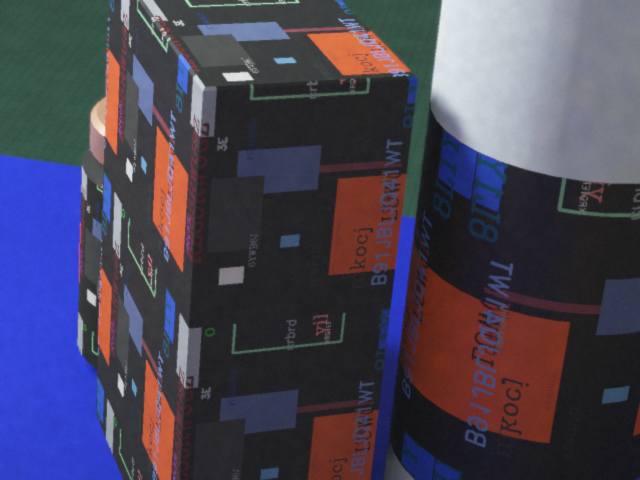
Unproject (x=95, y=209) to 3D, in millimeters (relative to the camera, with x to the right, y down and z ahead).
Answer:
(-79, -11, 624)

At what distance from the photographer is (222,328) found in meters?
0.51

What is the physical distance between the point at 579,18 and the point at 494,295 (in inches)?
3.42

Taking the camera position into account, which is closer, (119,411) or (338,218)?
(338,218)

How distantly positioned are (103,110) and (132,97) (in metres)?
0.09

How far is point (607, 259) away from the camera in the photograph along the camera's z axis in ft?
1.60

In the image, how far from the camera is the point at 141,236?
547 millimetres

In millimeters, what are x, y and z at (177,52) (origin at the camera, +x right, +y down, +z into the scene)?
(-40, -52, 491)

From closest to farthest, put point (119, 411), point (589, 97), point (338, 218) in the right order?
point (589, 97) < point (338, 218) < point (119, 411)

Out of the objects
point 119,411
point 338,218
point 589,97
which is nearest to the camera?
point 589,97

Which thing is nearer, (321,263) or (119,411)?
(321,263)

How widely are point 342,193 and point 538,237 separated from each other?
0.06 metres

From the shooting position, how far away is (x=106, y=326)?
605 mm

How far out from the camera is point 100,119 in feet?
2.04

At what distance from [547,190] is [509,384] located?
0.06 meters

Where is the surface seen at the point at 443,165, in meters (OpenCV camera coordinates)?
(0.035, -0.021, 0.503)

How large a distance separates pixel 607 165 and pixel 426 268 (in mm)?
71

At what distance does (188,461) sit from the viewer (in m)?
0.53

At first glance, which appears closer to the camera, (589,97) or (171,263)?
(589,97)

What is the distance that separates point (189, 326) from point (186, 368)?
1.4 cm

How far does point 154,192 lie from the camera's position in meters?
0.53

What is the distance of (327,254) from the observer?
50.7 cm

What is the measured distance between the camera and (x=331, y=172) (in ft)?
1.62
